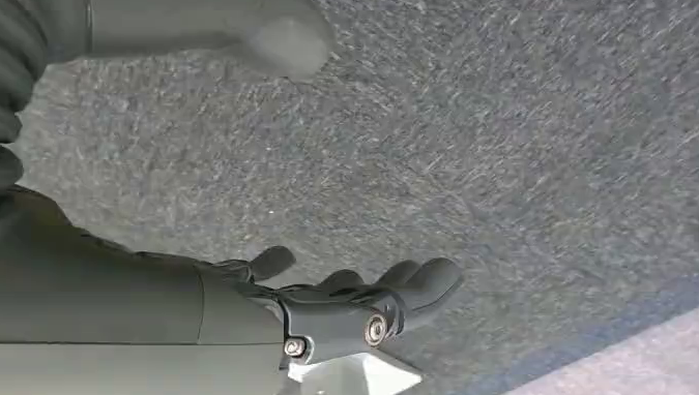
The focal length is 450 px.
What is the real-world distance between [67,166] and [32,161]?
72 millimetres

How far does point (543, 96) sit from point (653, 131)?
20.5 cm

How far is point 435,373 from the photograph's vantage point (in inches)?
50.61

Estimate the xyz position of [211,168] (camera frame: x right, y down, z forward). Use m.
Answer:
(-0.269, -0.058, 0.868)

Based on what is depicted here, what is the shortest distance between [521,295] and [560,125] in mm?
450

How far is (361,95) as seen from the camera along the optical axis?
75.2cm

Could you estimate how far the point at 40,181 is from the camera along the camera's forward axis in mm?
917

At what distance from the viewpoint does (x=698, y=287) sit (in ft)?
3.24

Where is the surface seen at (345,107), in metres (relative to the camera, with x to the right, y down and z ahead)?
(-0.008, -0.155, 0.769)

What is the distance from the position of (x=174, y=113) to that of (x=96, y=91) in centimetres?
13.9

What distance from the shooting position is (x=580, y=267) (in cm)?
97.2

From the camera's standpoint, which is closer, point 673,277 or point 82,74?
point 82,74

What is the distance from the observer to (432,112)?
764mm

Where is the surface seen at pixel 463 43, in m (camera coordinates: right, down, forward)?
(0.174, -0.235, 0.687)

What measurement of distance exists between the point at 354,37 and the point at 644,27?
422 mm

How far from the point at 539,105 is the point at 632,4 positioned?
18.5cm

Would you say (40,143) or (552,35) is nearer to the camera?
(552,35)

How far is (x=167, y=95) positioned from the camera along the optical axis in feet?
2.54

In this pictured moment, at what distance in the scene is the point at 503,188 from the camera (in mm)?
855

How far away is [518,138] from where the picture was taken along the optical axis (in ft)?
2.57
